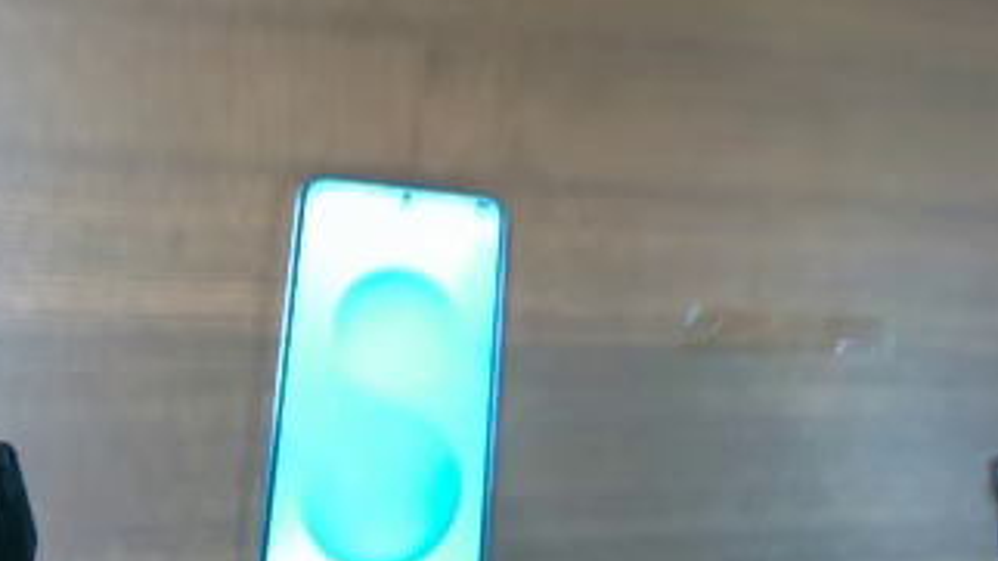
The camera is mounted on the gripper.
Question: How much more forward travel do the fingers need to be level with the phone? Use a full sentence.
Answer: Measured along the approach axis, the fingertips are short of the phone by 17.7 centimeters.

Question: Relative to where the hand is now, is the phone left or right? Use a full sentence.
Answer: Measured against the claw, the phone lies left.

